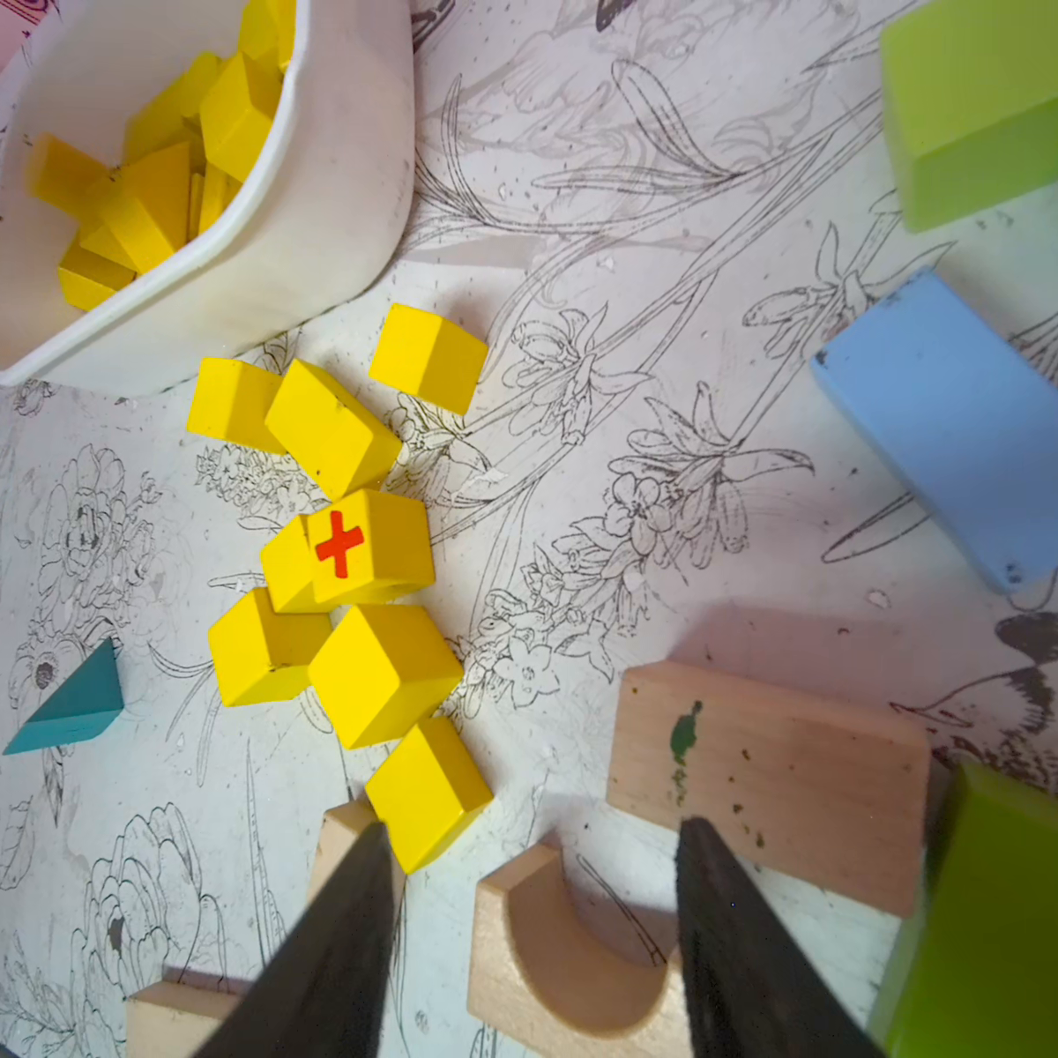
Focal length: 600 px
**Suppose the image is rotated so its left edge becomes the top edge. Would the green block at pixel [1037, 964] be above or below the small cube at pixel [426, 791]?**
below

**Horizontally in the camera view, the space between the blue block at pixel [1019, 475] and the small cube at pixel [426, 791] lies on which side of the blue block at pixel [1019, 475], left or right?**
left

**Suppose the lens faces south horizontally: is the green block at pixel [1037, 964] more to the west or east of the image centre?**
west

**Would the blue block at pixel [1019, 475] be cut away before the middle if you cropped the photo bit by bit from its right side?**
yes

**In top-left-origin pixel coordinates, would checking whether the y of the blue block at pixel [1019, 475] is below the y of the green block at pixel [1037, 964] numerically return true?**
yes

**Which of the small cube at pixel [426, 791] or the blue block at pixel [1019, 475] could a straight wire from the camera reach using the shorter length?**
the blue block

